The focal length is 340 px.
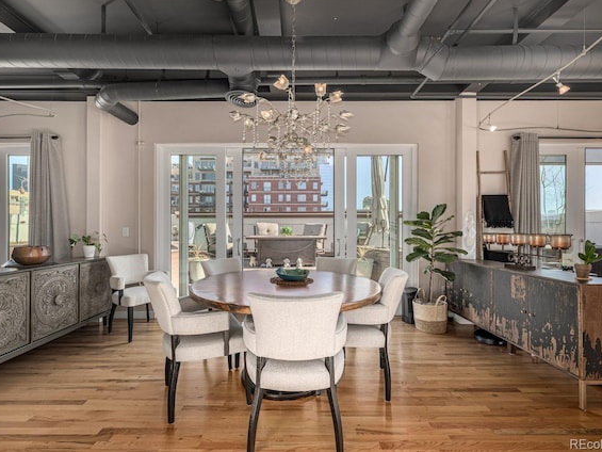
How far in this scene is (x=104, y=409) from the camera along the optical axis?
2348mm

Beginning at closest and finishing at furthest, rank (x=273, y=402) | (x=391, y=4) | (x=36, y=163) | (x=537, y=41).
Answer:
1. (x=273, y=402)
2. (x=391, y=4)
3. (x=537, y=41)
4. (x=36, y=163)

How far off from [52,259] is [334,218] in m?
3.51

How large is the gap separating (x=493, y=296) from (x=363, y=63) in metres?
2.51

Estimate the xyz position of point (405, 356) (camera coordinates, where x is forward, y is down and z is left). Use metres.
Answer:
(3.28, 1.25, -1.00)

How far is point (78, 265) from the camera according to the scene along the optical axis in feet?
12.0

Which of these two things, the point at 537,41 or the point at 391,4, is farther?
the point at 537,41

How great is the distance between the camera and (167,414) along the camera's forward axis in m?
2.21

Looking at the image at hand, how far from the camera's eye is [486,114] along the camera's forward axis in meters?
4.55

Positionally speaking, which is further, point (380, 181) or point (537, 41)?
point (380, 181)

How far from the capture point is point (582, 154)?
182 inches

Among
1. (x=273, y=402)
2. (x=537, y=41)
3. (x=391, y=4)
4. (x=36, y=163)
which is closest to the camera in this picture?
(x=273, y=402)

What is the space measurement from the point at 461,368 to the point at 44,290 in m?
3.89

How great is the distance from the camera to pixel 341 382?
108 inches

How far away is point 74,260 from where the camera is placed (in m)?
3.78

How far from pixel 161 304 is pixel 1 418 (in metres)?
1.35

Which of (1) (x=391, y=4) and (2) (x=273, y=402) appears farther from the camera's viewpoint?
(1) (x=391, y=4)

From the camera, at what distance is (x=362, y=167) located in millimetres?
4782

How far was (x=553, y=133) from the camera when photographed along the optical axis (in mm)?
4595

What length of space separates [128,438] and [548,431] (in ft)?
8.44

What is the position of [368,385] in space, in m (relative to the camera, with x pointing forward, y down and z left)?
(2.69, 1.25, -0.53)

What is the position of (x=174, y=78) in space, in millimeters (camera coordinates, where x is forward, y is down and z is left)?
(4214, -1832, 1575)

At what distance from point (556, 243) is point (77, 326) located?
465 cm
